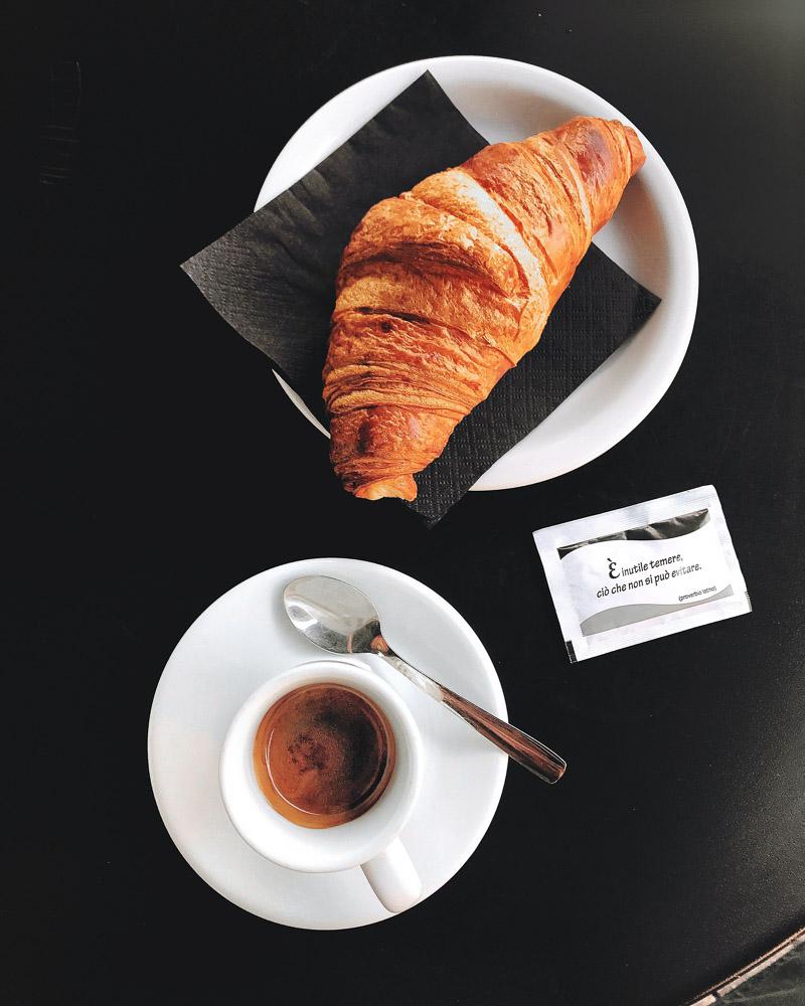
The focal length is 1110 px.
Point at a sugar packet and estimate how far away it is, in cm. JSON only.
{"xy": [641, 572], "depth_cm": 39.9}
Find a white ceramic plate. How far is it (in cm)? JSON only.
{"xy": [624, 240], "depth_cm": 38.2}
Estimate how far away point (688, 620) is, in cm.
39.9
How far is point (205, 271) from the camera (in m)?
0.354
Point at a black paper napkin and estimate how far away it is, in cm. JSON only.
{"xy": [307, 262], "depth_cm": 36.7}
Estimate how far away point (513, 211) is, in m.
0.347
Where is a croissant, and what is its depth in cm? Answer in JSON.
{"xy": [459, 293], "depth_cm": 34.3}
